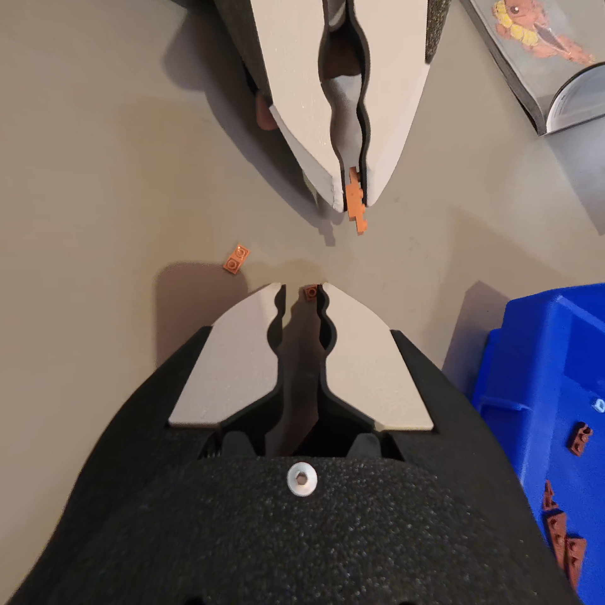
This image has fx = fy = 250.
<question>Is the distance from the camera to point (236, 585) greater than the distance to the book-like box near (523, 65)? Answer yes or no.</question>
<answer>no</answer>
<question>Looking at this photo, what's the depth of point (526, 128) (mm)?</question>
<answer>approximately 230 millimetres</answer>
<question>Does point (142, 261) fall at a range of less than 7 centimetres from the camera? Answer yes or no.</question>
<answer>no</answer>
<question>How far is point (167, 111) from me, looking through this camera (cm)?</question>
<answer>approximately 16 centimetres</answer>
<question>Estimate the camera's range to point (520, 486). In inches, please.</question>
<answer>approximately 2 inches</answer>
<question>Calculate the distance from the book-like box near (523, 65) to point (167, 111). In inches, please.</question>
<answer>approximately 13 inches</answer>
